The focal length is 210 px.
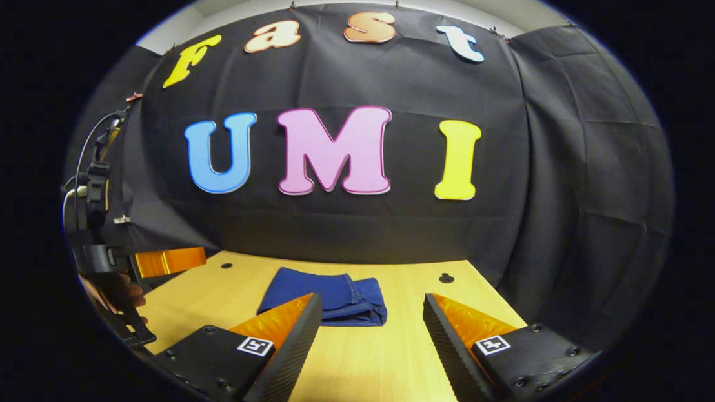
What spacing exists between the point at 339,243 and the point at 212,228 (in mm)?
539

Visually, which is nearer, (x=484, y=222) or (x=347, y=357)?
(x=347, y=357)

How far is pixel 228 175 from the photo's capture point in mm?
626

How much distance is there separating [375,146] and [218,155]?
1.843 feet

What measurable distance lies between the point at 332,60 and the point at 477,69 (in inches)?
24.13

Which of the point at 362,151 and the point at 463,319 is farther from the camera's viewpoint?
the point at 362,151

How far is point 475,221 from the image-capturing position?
0.689 m

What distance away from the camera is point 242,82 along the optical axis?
1.858 ft

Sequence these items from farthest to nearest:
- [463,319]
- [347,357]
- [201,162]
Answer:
1. [201,162]
2. [347,357]
3. [463,319]

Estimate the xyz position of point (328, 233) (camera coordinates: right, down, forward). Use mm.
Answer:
(-99, 128, 697)

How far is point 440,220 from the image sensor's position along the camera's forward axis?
0.684 meters

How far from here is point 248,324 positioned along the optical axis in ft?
0.280

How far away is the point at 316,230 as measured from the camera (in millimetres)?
692

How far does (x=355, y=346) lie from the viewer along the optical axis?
0.349 meters

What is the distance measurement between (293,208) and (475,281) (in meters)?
0.690

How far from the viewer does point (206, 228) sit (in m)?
0.698

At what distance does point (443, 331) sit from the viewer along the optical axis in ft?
0.278

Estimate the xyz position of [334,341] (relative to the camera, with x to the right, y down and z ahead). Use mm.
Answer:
(-56, 357, 365)

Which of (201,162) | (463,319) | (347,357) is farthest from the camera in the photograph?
(201,162)

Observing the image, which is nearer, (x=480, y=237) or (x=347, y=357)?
(x=347, y=357)

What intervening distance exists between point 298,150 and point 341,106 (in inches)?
8.40

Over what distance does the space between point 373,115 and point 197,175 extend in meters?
0.695

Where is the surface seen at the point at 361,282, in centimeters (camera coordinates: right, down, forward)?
(1.1, 28.3, 58.5)
